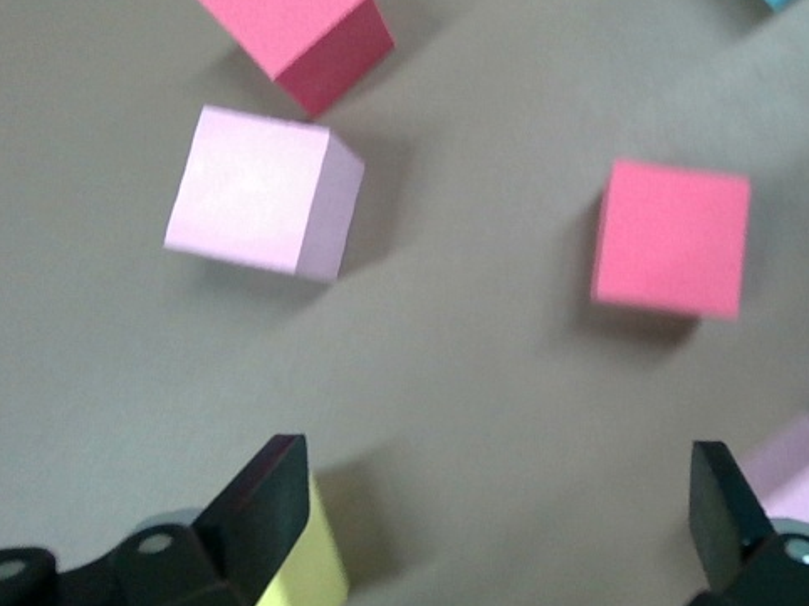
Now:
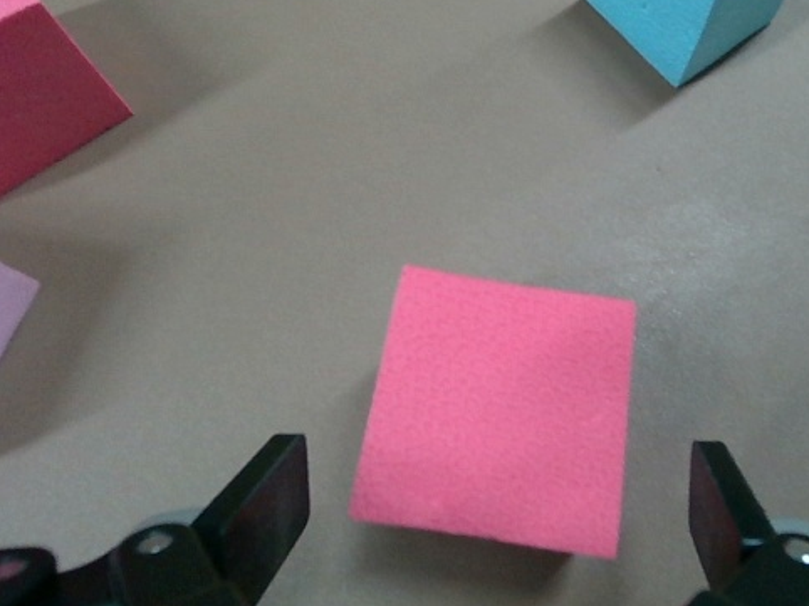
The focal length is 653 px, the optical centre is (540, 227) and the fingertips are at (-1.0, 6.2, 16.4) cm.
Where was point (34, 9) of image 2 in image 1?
out of view
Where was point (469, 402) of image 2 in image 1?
[655, 238]
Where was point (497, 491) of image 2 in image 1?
[671, 284]
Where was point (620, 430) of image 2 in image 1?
[739, 252]
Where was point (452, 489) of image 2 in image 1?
[647, 284]
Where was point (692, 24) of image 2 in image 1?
out of view
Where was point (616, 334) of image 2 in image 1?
[739, 200]
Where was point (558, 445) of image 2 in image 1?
[704, 260]
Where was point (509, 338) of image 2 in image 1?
[676, 202]
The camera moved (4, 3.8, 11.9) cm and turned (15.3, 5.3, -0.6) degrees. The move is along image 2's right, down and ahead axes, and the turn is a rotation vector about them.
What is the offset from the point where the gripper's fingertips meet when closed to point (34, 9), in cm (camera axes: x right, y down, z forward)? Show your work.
In image 1: out of view, so can't triangulate
Depth: about 18.7 cm
Right of the camera: about -14.7 cm
Down from the camera: about -6.3 cm
Offset = (right, down, depth) - fingertips = (-14.7, -6.3, 18.7) - (-1.0, 6.2, 16.4) = (-13.7, -12.5, 2.3) cm
Would the fingertips close on that exact spot? no
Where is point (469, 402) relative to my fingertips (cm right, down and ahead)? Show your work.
In image 1: (655, 238)
Lens distortion: small
Without the rotation = (655, 238) rotated by (-15.3, -5.3, 0.6) degrees = (596, 417)
Shift in x = 596 - 469 = 127 px
Pixels from centre = 596 - 540 = 56 px
Depth = (focal length * move right - pixels from centre * move ahead) / shift = (653 * 4 - 56 * 11.9) / 127 = (2612 - 666.4) / 127 = 1945.6 / 127 = 15.3 cm
Right of the camera = (x - centre x) * depth / focal length = (469 - 540) * 15.3 / 653 = -1.7 cm
Down from the camera = (y - centre y) * depth / focal length = (402 - 227) * 15.3 / 653 = 4.1 cm
Offset = (right, down, depth) - fingertips = (-1.7, 4.1, 15.3) - (-1.0, 6.2, 16.4) = (-0.7, -2.1, -1.1) cm
Would the fingertips close on that exact spot? no
